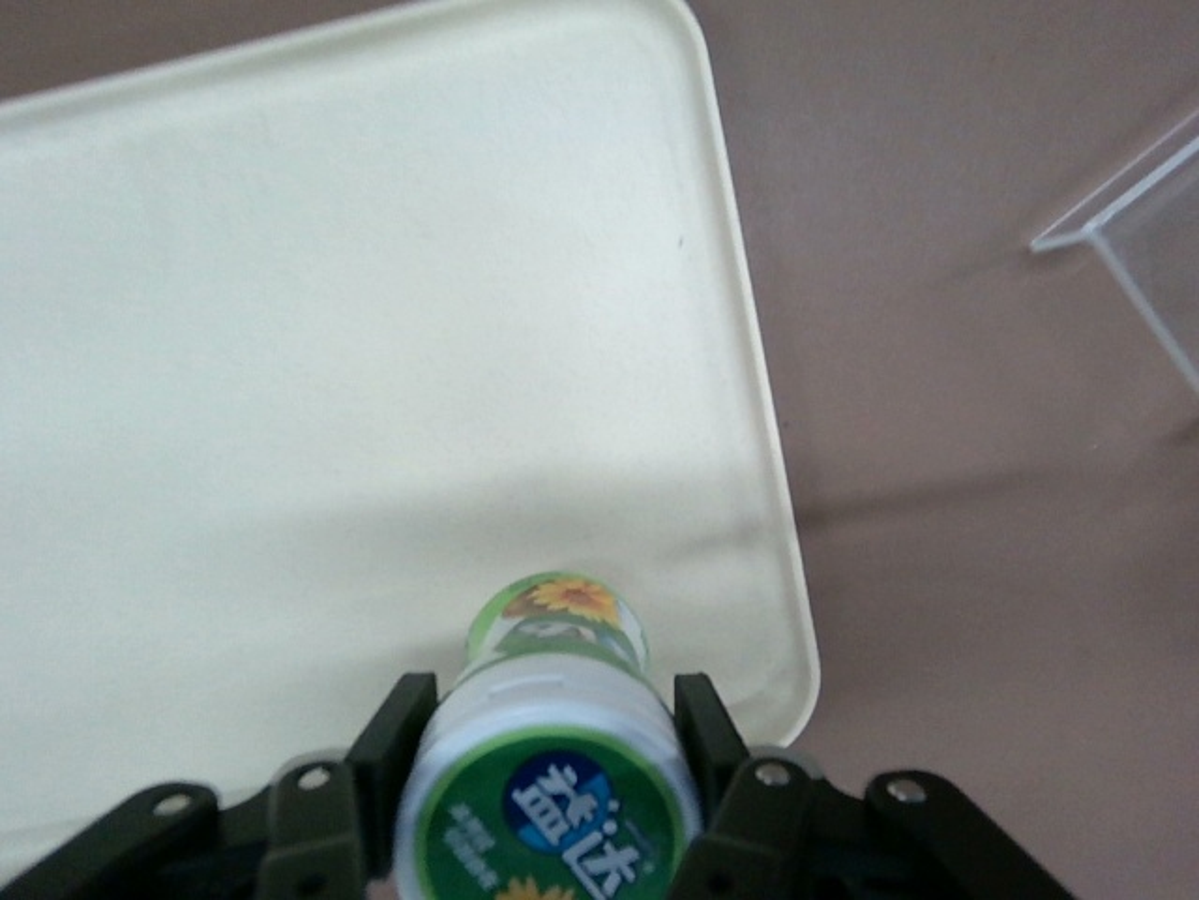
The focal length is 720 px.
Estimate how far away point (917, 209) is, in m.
0.24
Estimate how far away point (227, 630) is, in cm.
25.8
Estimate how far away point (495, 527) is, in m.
0.25
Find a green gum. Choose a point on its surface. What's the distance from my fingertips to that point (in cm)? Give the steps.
Where the fingertips would meet: pixel (562, 699), depth ≈ 15.5 cm
Green gum: pixel (549, 752), depth ≈ 11.7 cm
Forward = object depth - fingertip depth = 11.7 - 15.5 = -3.8 cm
Right of the fingertips ≈ 0.0 cm
Down from the fingertips ≈ -0.4 cm
Distance = √(forward² + right² + down²) = √((-3.8)² + 0.0² + (-0.4)²) = 3.8 cm
